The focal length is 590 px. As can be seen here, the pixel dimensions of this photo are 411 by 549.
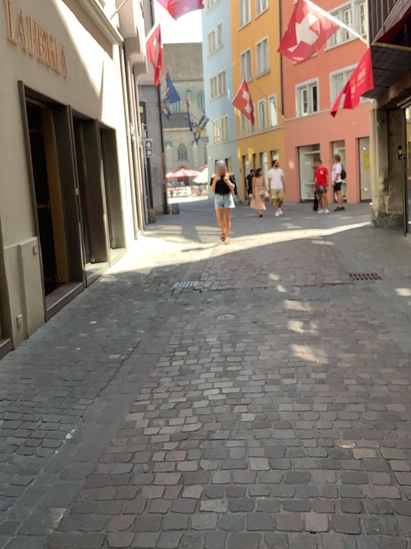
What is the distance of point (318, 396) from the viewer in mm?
3577

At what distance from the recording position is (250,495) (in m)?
2.54

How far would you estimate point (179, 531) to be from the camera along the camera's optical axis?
7.60ft

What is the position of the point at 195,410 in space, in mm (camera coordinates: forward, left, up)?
(3494, 56, -794)

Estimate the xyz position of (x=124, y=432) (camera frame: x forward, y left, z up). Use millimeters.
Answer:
(3268, 440, -859)

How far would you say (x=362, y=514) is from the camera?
7.72 feet

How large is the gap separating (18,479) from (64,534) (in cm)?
58

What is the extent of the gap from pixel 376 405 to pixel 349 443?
1.77ft

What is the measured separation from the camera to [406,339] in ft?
15.2

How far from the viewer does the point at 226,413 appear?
3.42 m

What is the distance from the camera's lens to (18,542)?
7.71 ft

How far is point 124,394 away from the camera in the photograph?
152 inches

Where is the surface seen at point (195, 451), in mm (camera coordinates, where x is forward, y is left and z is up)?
(2976, 48, -878)

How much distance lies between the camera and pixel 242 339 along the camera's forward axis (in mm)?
4909

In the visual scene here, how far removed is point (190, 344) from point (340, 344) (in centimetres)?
121
